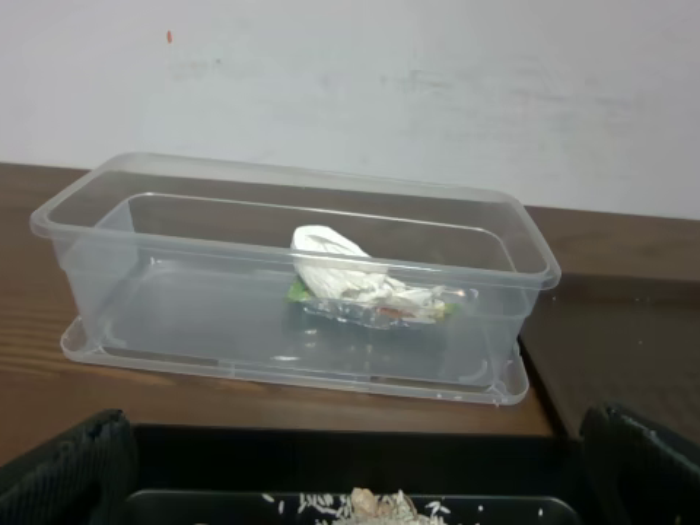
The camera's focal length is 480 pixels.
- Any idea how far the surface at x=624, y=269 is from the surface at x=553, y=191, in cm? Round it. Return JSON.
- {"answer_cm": 15}
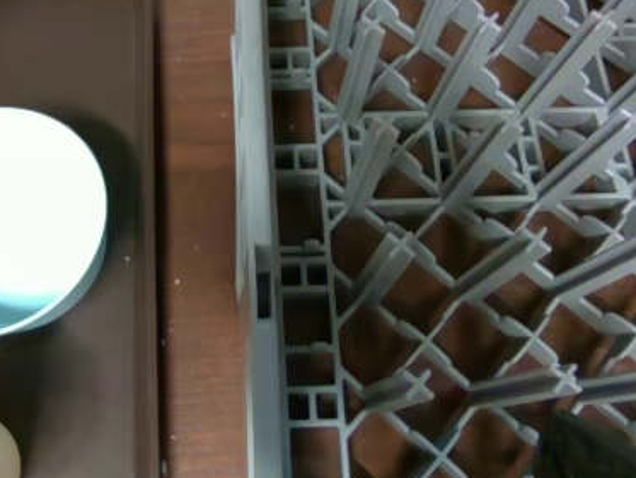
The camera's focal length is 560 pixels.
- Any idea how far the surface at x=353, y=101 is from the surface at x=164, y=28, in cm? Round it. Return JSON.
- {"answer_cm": 14}
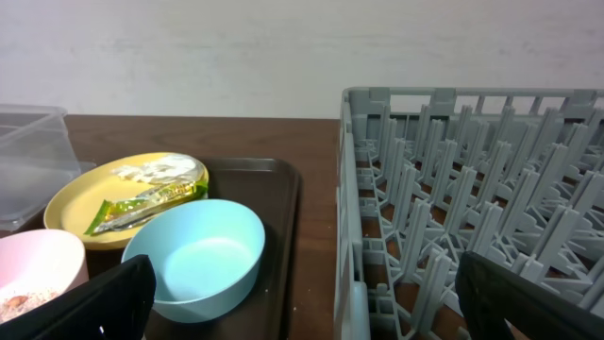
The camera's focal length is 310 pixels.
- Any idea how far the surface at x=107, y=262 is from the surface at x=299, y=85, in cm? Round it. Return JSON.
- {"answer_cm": 41}
